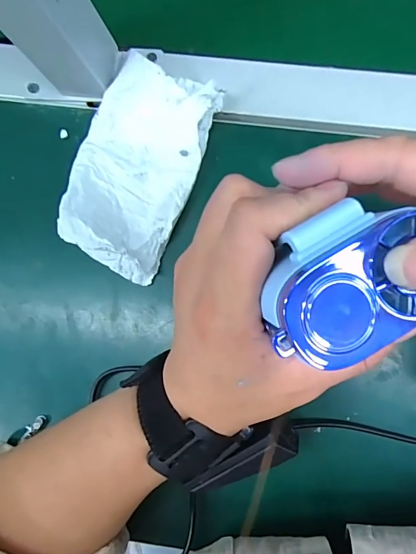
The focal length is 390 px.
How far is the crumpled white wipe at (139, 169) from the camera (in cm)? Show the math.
Edges: (181, 77), (103, 264)
Physical size ≈ 13.7 cm
Size in the image = √((181 - 103)² + (264 - 77)²) = 203 px
Depth = focal length · physical size / size in the image = 390 · 13.7 / 203 = 26.3 cm
